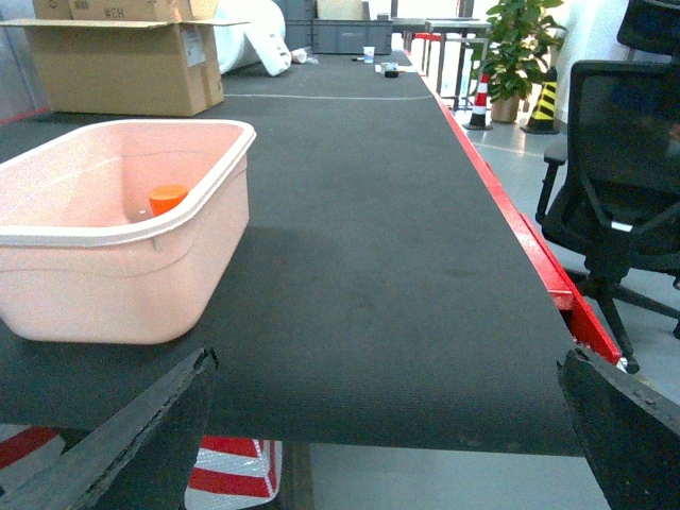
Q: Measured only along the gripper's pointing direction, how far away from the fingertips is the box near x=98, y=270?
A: Roughly 221 mm.
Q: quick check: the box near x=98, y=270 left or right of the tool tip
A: Left!
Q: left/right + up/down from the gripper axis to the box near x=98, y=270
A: Left: 215 mm; down: 109 mm.
